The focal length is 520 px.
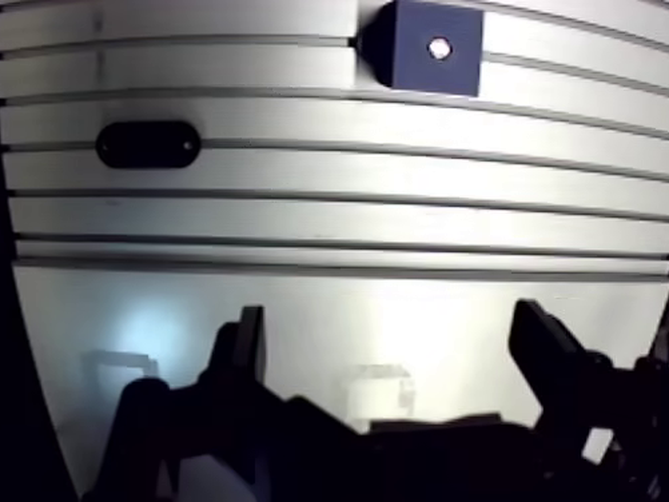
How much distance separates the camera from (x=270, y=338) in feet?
1.77

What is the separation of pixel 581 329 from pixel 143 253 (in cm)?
51.4

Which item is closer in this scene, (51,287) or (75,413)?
(51,287)

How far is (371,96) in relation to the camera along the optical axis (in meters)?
0.47

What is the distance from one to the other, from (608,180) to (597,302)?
14.7 centimetres

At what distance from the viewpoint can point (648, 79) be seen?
46.7 cm

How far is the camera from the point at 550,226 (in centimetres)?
52.8

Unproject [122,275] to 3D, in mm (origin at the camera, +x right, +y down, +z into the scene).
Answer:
(-220, 25, 500)

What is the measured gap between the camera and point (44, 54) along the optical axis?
42.1 cm

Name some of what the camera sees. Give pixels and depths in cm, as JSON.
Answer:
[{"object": "blue block", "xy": [430, 50], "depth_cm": 38.5}]

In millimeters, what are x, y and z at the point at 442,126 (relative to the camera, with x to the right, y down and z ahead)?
(105, -120, 479)

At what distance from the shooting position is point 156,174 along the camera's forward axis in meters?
0.48

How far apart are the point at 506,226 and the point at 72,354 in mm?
509

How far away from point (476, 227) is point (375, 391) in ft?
0.72

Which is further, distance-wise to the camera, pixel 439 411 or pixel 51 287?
pixel 439 411

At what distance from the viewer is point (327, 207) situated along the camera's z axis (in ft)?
1.65

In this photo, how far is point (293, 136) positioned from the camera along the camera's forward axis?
47.3 centimetres

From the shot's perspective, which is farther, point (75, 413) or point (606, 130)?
point (75, 413)
